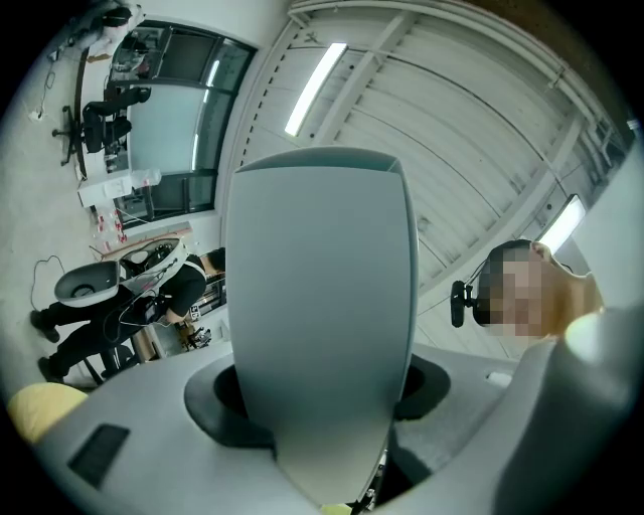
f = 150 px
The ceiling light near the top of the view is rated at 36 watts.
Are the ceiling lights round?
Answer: No, they're long strips.
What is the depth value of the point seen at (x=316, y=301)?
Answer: Measured from the camera, the point seen at (x=316, y=301) is 0.2 feet away.
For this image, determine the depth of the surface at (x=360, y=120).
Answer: From the viewpoint of this photo, the surface at (x=360, y=120) is 4.5 feet away.
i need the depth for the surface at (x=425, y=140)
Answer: The distance from the camera to the surface at (x=425, y=140) is 3.7 feet.
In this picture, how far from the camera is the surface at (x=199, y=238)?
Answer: The distance from the camera to the surface at (x=199, y=238) is 11.0 feet.
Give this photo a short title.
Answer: Fisheye view of a workshop
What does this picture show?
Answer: A sideways fisheye view of a bright indoor workspace shows a large grey-white device part in the middle, a person with a blurred face on the right, and other people and chairs on the left.
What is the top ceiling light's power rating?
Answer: The ceiling light near the top is rated at 36 watts.
